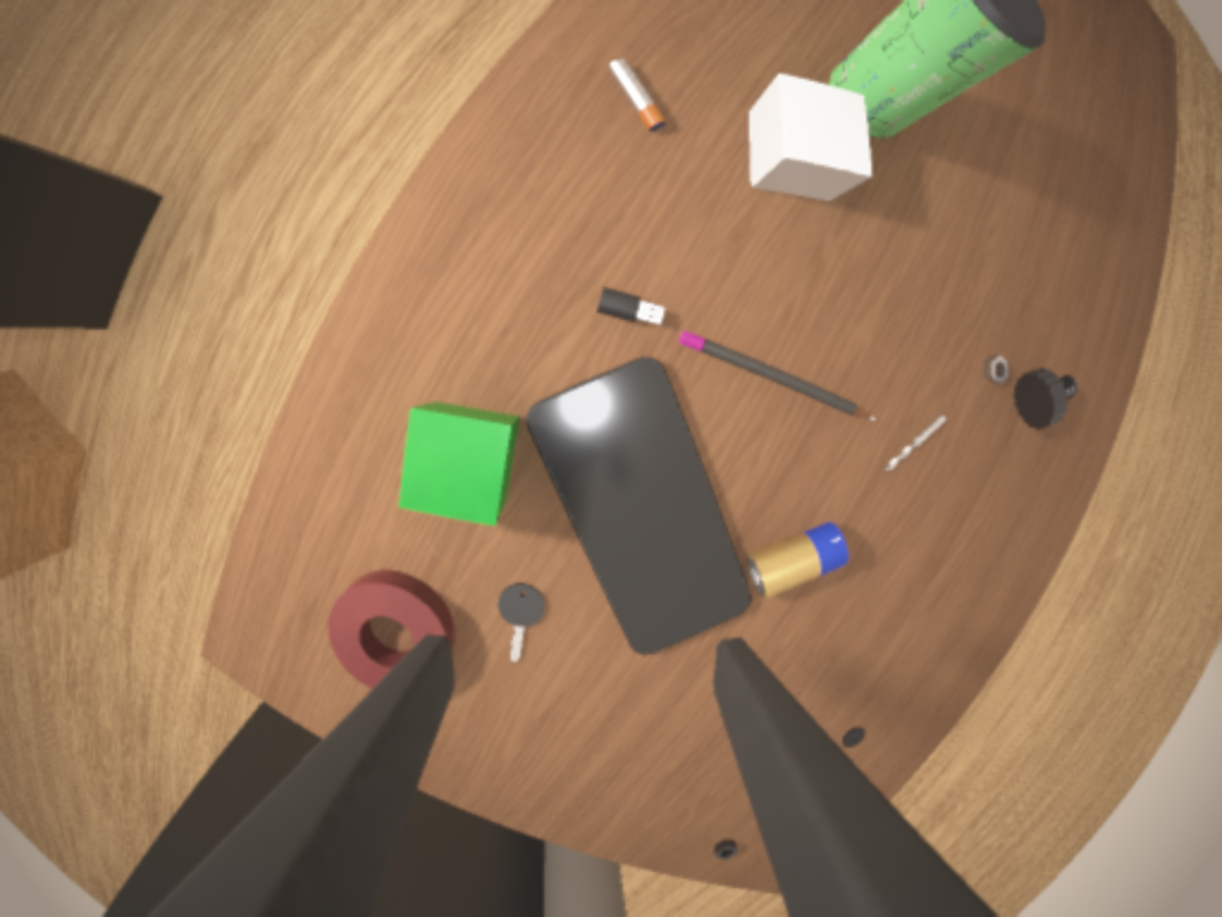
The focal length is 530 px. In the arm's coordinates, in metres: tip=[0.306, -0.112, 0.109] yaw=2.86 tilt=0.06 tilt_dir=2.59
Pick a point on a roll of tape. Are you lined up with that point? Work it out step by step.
Roll of tape: at (392, 600)
Going straight down, the gripper lands at: (574, 526)
Offset right in the picture ~ -0.094 m
Offset up in the picture ~ -0.038 m
Picture right, in the arm's axes = (cos(yaw), sin(yaw)) = (cos(2.86), sin(2.86)) = (-0.961, 0.278)
Picture up, in the arm's axes = (-sin(yaw), cos(yaw)) = (-0.278, -0.961)
Move = offset right * picture right + offset up * picture up = -0.094 * (-0.961, 0.278) + (-0.038) * (-0.278, -0.961) = (0.101, 0.010) m
New position = tip + move = (0.306, -0.112) + (0.101, 0.010) = (0.407, -0.102) m
Length of the move = sqrt(0.101**2 + 0.010**2) = 0.101 m
Lined up (within 0.02 m)? 0.101 >= 0.02, so no
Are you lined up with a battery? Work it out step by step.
Battery: at (798, 559)
Going straight down, the gripper lands at: (574, 526)
Offset right in the picture ~ 0.114 m
Offset up in the picture ~ -0.016 m
Picture right, in the arm's axes = (cos(yaw), sin(yaw)) = (cos(2.86), sin(2.86)) = (-0.961, 0.278)
Picture up, in the arm's axes = (-sin(yaw), cos(yaw)) = (-0.278, -0.961)
Move = offset right * picture right + offset up * picture up = 0.114 * (-0.961, 0.278) + (-0.016) * (-0.278, -0.961) = (-0.105, 0.047) m
New position = tip + move = (0.306, -0.112) + (-0.105, 0.047) = (0.201, -0.065) m
Length of the move = sqrt((-0.105)**2 + 0.047**2) = 0.115 m
Lined up (within 0.02 m)? 0.115 >= 0.02, so no
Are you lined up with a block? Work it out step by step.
Block: at (459, 462)
Going straight down, the gripper lands at: (574, 526)
Offset right in the picture ~ -0.050 m
Offset up in the picture ~ 0.039 m
Picture right, in the arm's axes = (cos(yaw), sin(yaw)) = (cos(2.86), sin(2.86)) = (-0.961, 0.278)
Picture up, in the arm's axes = (-sin(yaw), cos(yaw)) = (-0.278, -0.961)
Move = offset right * picture right + offset up * picture up = -0.050 * (-0.961, 0.278) + 0.039 * (-0.278, -0.961) = (0.037, -0.051) m
New position = tip + move = (0.306, -0.112) + (0.037, -0.051) = (0.343, -0.163) m
Length of the move = sqrt(0.037**2 + (-0.051)**2) = 0.063 m
Lined up (within 0.02 m)? 0.063 >= 0.02, so no
